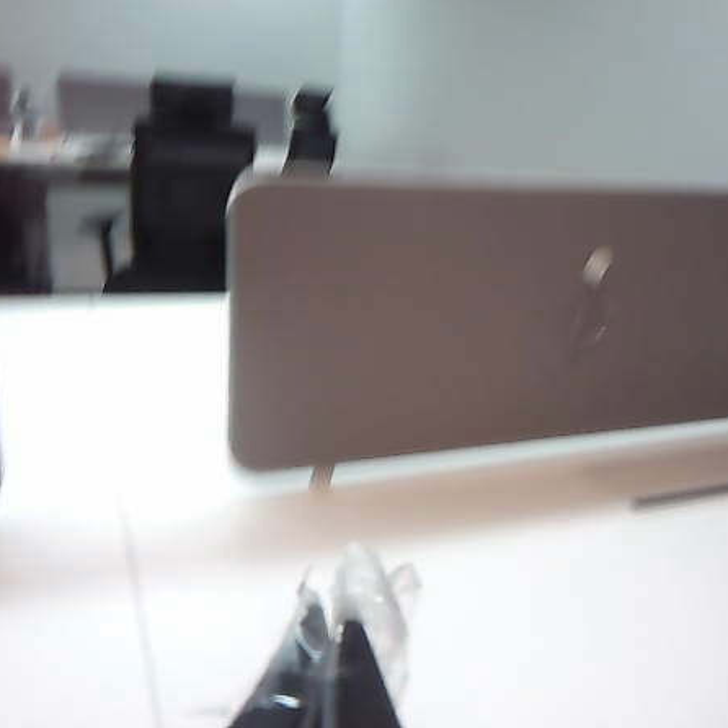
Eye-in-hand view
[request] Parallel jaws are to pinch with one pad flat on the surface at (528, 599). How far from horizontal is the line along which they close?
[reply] Approx. 90°.
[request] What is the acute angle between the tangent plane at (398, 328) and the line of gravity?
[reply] Approx. 1°.
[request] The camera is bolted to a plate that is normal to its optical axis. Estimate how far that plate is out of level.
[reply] Approx. 69°.
